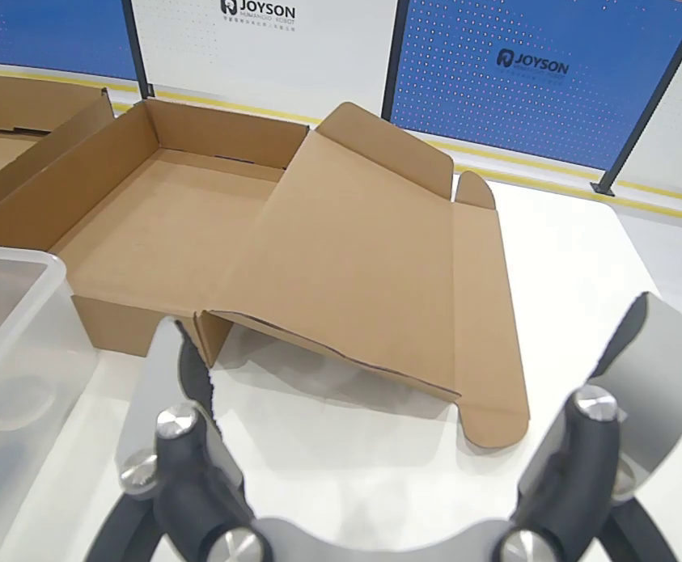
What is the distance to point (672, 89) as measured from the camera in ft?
6.279

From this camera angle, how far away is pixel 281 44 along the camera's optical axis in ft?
7.428

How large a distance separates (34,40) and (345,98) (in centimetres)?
195.4

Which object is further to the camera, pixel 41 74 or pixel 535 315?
pixel 41 74

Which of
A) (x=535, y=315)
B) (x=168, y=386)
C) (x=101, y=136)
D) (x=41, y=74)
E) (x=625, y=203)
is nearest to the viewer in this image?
(x=168, y=386)

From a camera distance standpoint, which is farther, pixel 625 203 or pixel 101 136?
pixel 625 203

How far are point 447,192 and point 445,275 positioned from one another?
16.3 centimetres

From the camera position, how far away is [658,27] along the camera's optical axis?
176.7 centimetres

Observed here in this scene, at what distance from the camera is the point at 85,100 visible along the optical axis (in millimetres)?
525

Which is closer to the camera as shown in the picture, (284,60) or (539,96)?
(539,96)

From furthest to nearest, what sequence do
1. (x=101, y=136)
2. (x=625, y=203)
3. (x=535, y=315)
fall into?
1. (x=625, y=203)
2. (x=101, y=136)
3. (x=535, y=315)

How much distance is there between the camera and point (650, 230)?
2.009 metres

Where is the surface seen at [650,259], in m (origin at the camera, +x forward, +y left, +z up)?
(1.800, -1.595, 0.115)

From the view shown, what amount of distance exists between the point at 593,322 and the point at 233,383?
0.364 metres

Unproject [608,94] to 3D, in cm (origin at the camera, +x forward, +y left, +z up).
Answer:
(203.4, -151.5, 107.2)

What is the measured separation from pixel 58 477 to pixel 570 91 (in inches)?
104.16

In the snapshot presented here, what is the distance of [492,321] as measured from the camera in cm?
36.9

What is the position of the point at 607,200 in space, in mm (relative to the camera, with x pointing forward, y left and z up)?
(2214, -1646, 508)

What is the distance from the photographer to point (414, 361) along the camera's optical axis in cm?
30.3

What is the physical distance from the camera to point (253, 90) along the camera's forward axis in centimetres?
248.0

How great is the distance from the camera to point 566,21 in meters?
1.869

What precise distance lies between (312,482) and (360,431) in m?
0.050

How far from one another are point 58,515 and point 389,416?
22.4 centimetres
